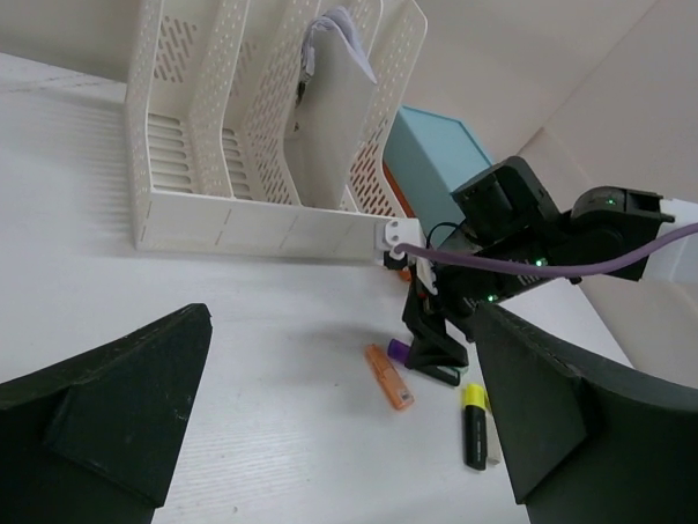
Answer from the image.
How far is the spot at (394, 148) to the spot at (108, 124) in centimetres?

About 38.8 cm.

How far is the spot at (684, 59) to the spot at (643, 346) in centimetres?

About 52.1 cm.

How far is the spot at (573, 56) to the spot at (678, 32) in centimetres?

About 17.1 cm.

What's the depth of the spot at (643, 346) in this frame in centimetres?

About 82.5 cm.

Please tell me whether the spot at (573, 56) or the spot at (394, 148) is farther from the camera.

The spot at (573, 56).

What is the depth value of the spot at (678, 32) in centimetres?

About 79.7 cm.

